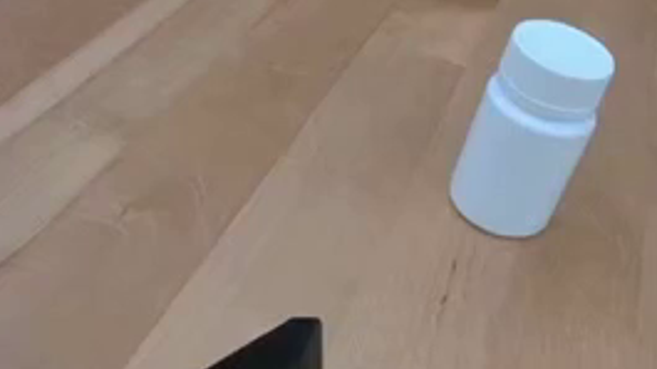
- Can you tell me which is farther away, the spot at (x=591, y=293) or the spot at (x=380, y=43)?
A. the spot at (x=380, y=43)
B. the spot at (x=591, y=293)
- A
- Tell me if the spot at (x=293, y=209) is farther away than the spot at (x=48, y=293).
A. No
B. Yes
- B
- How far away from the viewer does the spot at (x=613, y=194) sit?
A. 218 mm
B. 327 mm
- B
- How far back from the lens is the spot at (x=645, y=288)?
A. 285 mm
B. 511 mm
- A
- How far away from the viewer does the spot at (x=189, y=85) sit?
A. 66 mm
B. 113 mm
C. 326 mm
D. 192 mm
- C
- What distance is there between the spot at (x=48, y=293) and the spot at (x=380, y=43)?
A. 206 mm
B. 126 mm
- A
